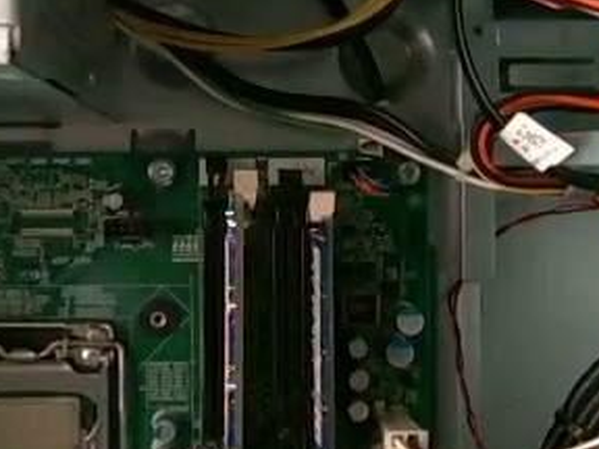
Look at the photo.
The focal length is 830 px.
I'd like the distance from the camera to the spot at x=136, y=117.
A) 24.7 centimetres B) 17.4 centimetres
A) 24.7 centimetres

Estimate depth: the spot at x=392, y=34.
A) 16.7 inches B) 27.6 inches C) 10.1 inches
C) 10.1 inches

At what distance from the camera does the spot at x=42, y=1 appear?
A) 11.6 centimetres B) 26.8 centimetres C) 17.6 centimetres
A) 11.6 centimetres

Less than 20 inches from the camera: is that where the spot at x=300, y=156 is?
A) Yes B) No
A) Yes

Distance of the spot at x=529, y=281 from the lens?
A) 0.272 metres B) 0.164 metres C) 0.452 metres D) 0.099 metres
A) 0.272 metres

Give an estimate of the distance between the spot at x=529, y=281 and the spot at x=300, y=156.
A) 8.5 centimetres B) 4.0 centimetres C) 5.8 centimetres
A) 8.5 centimetres

